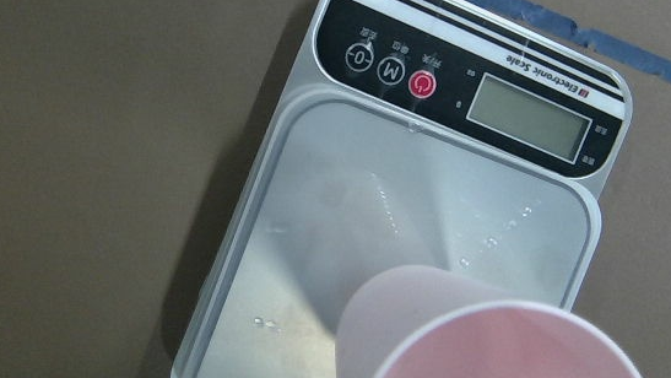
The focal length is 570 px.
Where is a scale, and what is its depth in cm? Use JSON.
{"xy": [440, 136], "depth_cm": 23.0}
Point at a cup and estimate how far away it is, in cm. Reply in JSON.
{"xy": [559, 363], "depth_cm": 20.9}
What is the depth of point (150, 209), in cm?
25.0
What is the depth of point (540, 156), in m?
0.248
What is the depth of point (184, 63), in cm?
24.7
